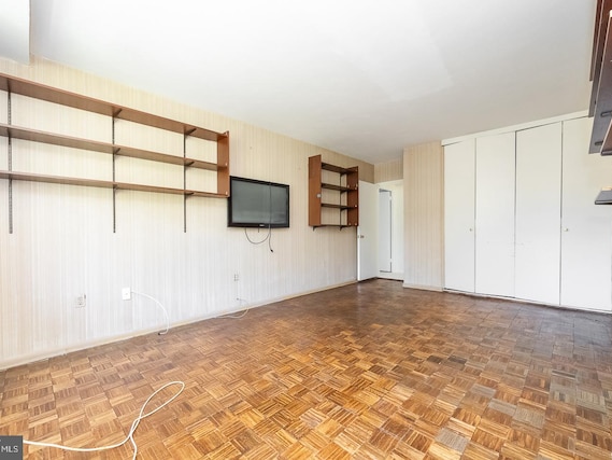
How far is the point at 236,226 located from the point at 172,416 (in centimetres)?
230

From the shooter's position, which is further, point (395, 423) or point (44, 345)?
point (44, 345)

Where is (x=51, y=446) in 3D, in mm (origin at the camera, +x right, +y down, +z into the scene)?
(-1199, 1015, 1257)

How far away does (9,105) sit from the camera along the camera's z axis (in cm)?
202

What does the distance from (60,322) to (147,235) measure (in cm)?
99

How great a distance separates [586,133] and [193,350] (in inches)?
201

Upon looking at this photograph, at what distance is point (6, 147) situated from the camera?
6.62 feet

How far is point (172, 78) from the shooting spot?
2.55 m

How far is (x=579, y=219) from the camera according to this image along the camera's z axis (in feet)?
12.1

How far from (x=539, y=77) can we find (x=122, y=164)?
403cm

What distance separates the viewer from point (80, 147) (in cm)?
232

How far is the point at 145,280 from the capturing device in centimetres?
274

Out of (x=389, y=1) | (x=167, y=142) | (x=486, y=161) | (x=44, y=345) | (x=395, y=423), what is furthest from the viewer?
(x=486, y=161)

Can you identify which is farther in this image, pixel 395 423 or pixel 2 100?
pixel 2 100

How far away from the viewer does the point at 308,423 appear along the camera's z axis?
1473 mm

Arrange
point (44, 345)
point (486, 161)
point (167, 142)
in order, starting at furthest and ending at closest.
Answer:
point (486, 161)
point (167, 142)
point (44, 345)

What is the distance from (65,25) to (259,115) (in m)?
1.95

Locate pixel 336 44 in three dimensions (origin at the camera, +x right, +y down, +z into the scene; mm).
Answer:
(223, -1418, 2167)

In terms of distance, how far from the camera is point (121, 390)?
68.8 inches

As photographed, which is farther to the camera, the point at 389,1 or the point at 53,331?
the point at 53,331

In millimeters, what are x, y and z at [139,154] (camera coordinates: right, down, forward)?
(-1609, -723, 2619)

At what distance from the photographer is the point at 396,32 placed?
6.78ft

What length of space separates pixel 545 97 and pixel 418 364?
3.22m
